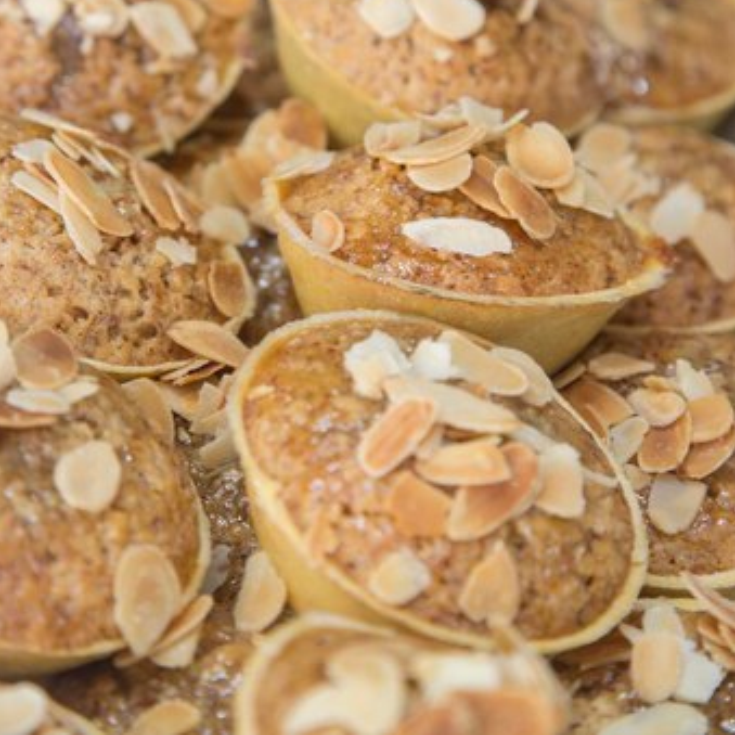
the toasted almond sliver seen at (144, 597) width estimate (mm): 11
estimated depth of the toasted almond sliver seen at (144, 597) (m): 0.354
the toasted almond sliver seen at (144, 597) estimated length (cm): 1.8
